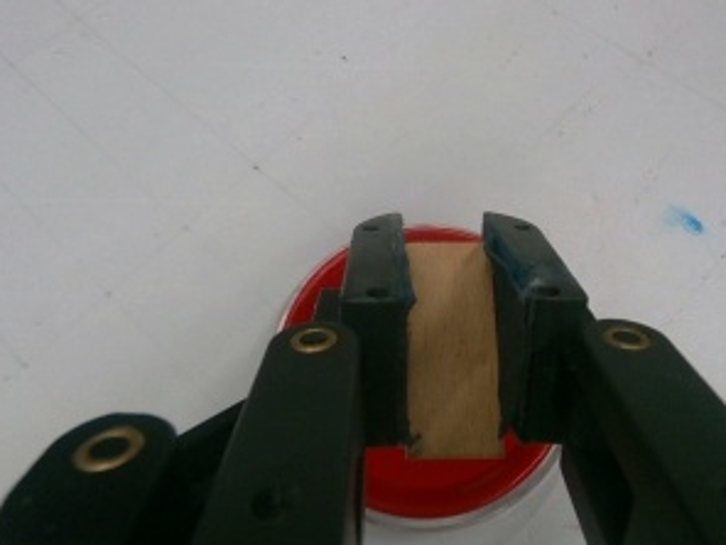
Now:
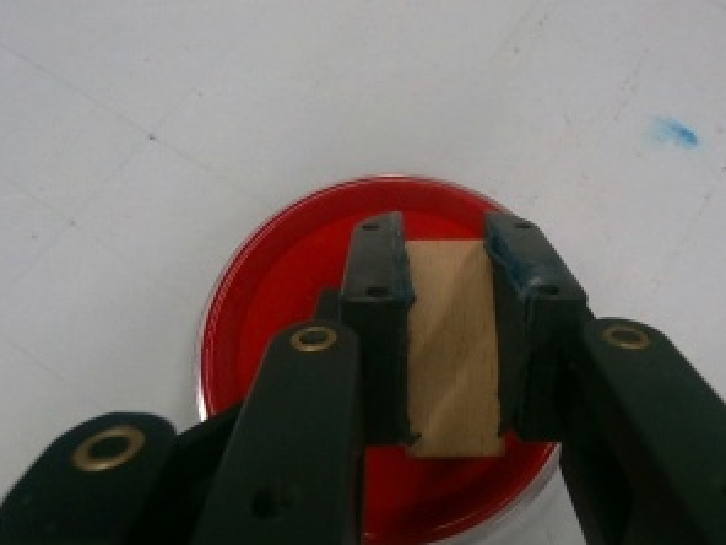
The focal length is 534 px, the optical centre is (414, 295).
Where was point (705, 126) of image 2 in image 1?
[711, 218]
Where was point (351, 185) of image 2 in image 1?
[411, 231]
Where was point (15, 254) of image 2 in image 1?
[140, 246]
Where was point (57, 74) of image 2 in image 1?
[189, 108]
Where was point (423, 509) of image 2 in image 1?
[431, 492]
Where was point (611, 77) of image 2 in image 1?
[638, 166]
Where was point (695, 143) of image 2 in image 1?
[701, 231]
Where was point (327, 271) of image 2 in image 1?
hidden
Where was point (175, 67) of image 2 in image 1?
[282, 114]
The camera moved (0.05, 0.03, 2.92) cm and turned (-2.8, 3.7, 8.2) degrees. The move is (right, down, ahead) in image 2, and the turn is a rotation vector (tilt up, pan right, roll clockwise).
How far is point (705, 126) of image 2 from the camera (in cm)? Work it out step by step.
Same point in image 1: (711, 218)
Lens distortion: small
With the camera's turn undone = (711, 218) rotated by (2.8, -3.7, -8.2) degrees = (655, 156)
Parallax in x = 655 - 705 = -50 px
Pixels from centre = 655 - 414 = 241 px
Depth = (focal length × move right - pixels from centre × move ahead) / parallax = (534 × 0.05 - 241 × 2.92) / (-50) = (26.7 - 703.72) / (-50) = -677.02 / (-50) = 13.5 cm
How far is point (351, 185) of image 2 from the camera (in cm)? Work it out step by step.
Same point in image 1: (411, 231)
Lens distortion: small
With the camera's turn undone = (411, 231) rotated by (2.8, -3.7, -8.2) degrees = (365, 208)
Parallax in y = 208 - 185 = 23 px
Pixels from centre = 208 - 295 = -87 px
Depth = (focal length × move down - pixels from centre × move ahead) / parallax = (534 × 0.03 - (-87) × 2.92) / 23 = (16.02 - (-254.04)) / 23 = 270.06 / 23 = 11.7 cm
